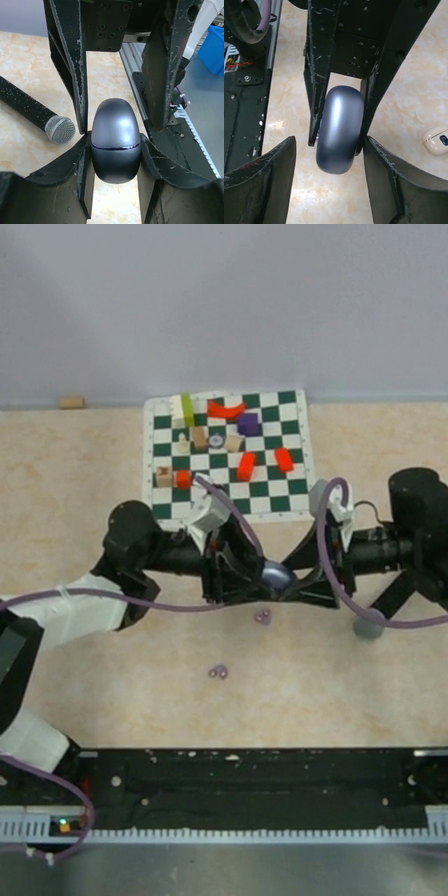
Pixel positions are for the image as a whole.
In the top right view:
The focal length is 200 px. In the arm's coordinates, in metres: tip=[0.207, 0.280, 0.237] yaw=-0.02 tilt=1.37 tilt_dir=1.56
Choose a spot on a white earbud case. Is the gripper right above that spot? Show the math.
White earbud case: at (440, 141)
Where the gripper would land: (329, 141)
Gap right in the picture ≈ 0.169 m
Gap up in the picture ≈ 0.066 m
Picture right, in the arm's axes = (cos(yaw), sin(yaw)) = (cos(-0.02), sin(-0.02)) = (1.000, -0.020)
Picture up, in the arm's axes = (-sin(yaw), cos(yaw)) = (0.020, 1.000)
Move = gap right · picture right + gap up · picture up = 0.169 · (1.000, -0.020) + 0.066 · (0.020, 1.000) = (0.170, 0.063) m
Goal = tip + move = (0.207, 0.280) + (0.170, 0.063) = (0.377, 0.343) m
Length of the move = √(0.170² + 0.063²) = 0.181 m
Lined up (within 0.02 m)? 0.181 ≥ 0.02, so no
